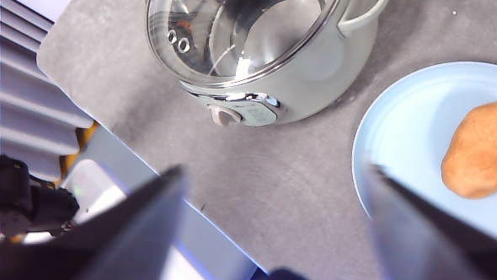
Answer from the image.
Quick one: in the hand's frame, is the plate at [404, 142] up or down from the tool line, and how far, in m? You'd move 0.115m down.
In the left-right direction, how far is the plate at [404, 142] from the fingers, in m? From here, 0.135m right.
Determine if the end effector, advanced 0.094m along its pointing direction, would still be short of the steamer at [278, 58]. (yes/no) Yes.
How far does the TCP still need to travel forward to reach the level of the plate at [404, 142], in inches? That'd be 9.4in.
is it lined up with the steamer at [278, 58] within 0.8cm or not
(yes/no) No.
